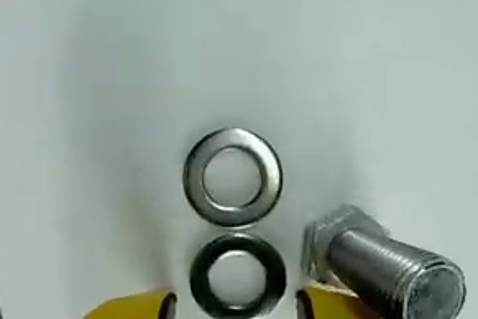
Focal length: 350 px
The width across the washer at (240, 138) works out to 3.7 cm.
The z-distance from the camera to the washer at (240, 138) is 12.9 cm.
